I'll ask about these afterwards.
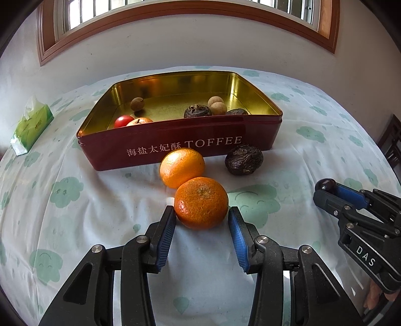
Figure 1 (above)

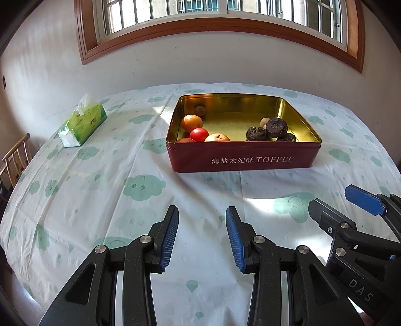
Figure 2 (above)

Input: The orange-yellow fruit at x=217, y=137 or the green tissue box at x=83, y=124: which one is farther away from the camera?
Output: the green tissue box
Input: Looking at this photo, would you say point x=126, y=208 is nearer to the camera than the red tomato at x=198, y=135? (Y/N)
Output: Y
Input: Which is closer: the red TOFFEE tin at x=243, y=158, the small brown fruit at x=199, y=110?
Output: the red TOFFEE tin
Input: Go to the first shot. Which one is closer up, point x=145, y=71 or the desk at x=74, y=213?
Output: the desk at x=74, y=213
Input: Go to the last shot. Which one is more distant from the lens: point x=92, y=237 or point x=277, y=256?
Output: point x=92, y=237
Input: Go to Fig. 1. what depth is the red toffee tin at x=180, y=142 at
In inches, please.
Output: 6.0 inches
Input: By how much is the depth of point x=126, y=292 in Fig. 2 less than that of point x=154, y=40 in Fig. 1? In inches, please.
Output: 15.4 inches
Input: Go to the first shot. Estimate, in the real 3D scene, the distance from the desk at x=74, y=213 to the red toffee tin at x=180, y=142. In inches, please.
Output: 5.5 inches
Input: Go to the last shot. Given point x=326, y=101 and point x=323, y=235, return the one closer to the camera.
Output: point x=323, y=235
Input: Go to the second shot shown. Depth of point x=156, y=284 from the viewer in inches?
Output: 4.7 inches
